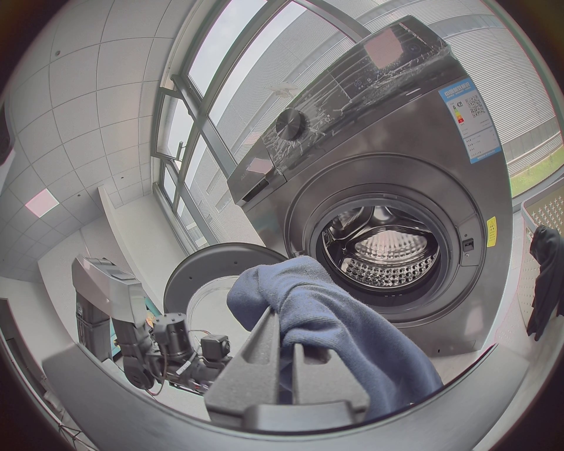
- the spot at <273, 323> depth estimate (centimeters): 7
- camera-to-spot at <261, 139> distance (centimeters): 31
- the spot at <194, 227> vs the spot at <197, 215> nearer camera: spot at <197, 215>
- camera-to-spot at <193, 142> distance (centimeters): 169
